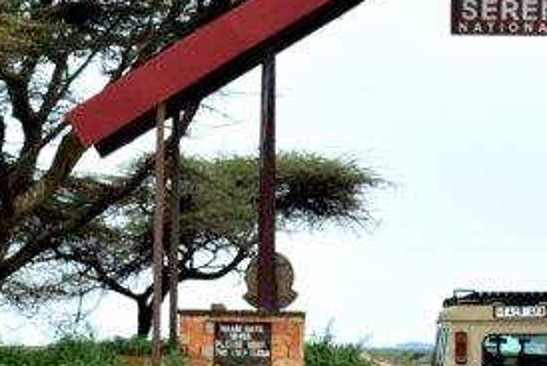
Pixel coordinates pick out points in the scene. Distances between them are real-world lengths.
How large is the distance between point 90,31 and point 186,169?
13.5 m

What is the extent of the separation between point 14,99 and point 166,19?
2945 mm

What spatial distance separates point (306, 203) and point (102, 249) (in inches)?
197

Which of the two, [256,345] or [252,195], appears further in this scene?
[252,195]

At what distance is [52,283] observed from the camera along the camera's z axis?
55.2 m

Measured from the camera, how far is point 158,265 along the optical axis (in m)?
29.1

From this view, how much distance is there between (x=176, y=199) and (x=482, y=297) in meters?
6.55

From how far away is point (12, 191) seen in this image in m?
38.5

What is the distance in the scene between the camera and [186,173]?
168 ft

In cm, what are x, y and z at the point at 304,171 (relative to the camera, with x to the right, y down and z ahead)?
(72, -28, 5151)

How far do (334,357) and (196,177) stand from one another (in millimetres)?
19485

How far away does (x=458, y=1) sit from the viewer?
2868cm

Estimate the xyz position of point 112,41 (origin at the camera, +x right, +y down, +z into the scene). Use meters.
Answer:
(-2.73, -2.41, 38.18)

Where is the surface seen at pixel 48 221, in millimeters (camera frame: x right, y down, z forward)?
(-4552, 774, 45438)

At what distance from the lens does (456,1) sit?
28.7 metres

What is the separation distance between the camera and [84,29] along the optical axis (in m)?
38.1

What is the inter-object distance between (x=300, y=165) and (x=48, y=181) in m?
13.6

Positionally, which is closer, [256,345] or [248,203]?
[256,345]

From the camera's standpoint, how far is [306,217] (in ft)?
175

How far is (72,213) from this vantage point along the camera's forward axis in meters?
45.5
